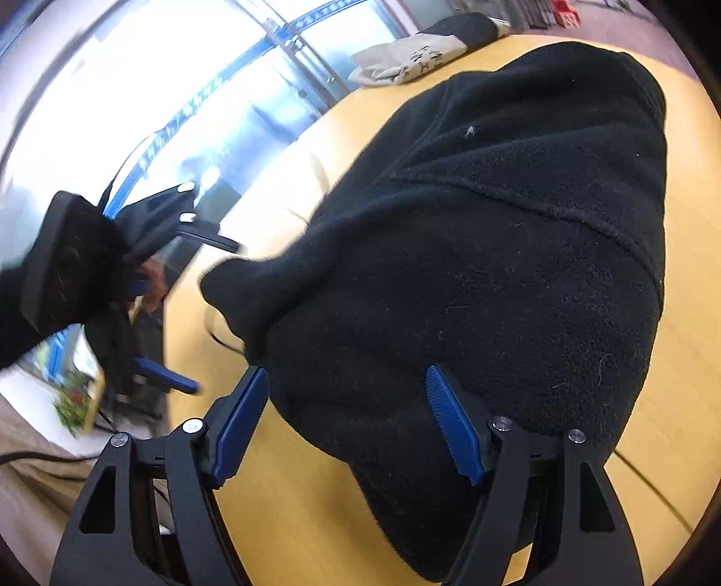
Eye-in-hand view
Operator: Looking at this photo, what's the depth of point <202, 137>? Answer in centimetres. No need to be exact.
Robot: 140 cm, roughly.
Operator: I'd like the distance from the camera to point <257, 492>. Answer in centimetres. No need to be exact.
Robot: Around 21 cm.
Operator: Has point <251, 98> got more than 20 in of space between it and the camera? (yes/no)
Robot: yes
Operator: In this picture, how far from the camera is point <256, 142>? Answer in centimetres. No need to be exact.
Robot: Close to 157 cm.
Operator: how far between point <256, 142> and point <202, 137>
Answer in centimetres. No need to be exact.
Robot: Roughly 37 cm.
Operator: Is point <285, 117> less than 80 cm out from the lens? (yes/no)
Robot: no
